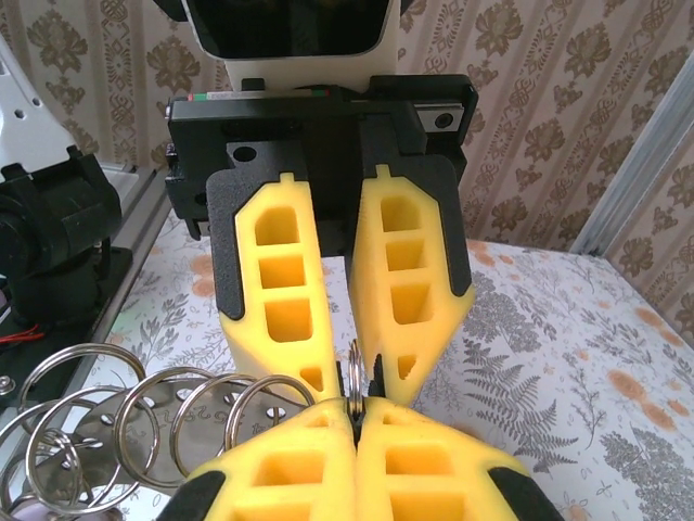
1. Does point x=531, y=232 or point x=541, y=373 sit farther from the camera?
Point x=531, y=232
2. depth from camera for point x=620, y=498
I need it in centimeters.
35.7 centimeters
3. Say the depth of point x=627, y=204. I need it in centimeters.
72.8 centimeters
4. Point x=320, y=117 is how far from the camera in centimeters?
12.1 centimeters
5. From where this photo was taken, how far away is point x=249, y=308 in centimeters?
10.1 centimeters
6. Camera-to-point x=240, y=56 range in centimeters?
12.2 centimeters
